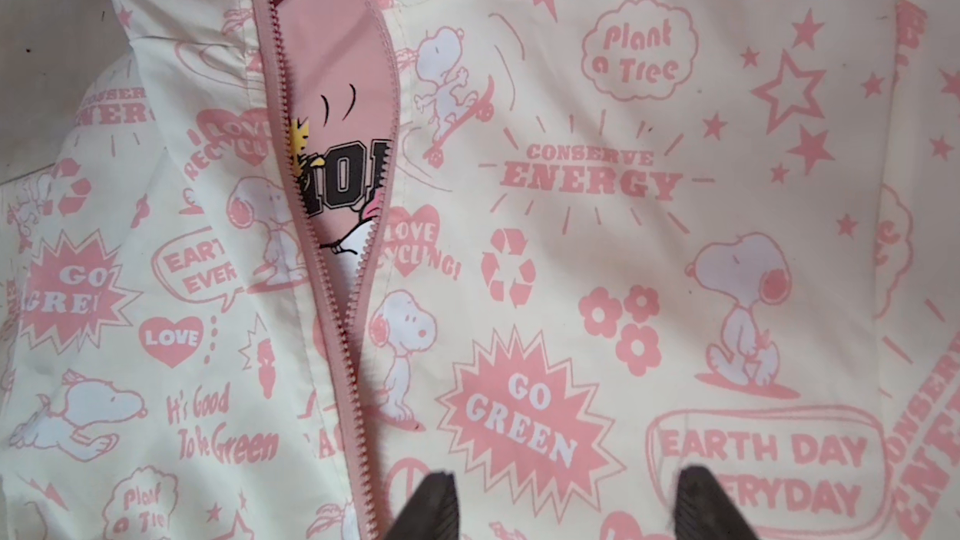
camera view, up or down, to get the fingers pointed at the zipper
Move the hand up.
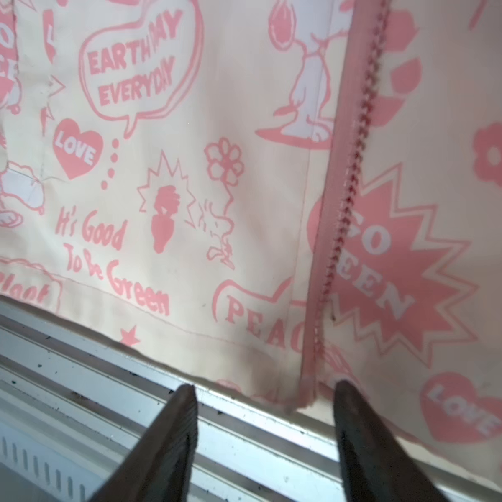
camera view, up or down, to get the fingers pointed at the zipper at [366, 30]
Move the hand up.
